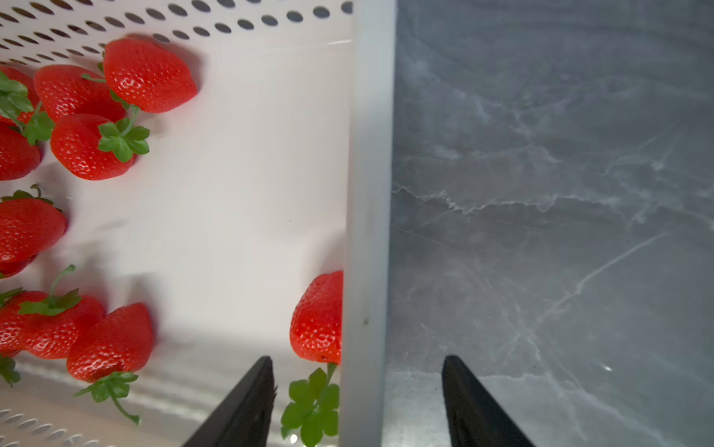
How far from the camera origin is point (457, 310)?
140 millimetres

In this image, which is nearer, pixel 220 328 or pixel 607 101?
pixel 607 101

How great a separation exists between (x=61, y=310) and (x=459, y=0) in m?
0.303

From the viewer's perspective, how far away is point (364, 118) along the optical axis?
0.231 feet

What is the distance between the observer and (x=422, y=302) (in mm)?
145

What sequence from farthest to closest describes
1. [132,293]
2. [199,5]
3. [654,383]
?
[132,293] → [199,5] → [654,383]

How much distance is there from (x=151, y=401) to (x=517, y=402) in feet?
0.768

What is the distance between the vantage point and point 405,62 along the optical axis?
14.6 cm

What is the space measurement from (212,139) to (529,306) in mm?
205

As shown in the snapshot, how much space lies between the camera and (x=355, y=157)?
7.1 centimetres

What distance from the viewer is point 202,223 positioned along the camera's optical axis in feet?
0.595

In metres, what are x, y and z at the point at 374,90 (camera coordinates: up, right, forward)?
(0.032, 0.004, 0.070)

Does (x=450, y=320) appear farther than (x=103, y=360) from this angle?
No

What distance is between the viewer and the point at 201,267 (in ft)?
0.596

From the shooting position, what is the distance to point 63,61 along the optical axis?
0.189 metres

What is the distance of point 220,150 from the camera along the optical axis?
0.177m

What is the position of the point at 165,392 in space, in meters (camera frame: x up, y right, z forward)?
(-0.109, -0.133, 0.191)

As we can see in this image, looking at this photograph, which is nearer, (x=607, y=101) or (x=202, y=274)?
(x=607, y=101)

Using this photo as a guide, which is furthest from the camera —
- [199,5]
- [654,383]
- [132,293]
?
[132,293]

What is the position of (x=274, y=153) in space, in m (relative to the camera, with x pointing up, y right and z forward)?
(0.041, -0.051, 0.167)

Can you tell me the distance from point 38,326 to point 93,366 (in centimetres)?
5.1

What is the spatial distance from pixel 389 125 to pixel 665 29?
5.83 inches

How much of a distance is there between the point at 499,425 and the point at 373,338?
0.114ft
